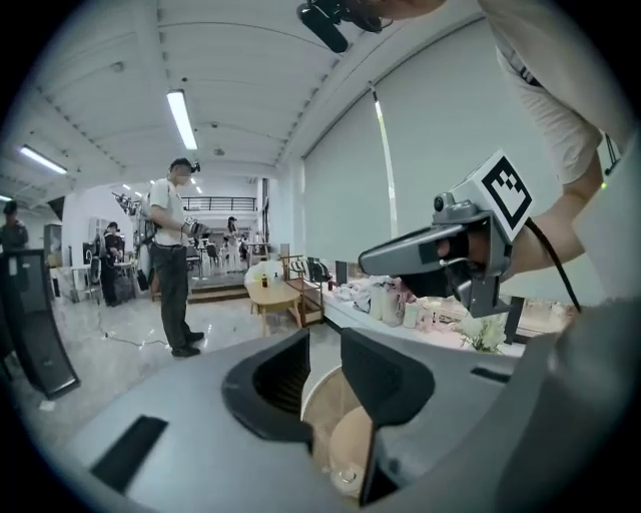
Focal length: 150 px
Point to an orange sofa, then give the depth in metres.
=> I can't spot any orange sofa.
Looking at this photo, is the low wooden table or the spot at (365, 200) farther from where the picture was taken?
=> Comparing the low wooden table with the spot at (365, 200), the object at greater depth is the low wooden table.
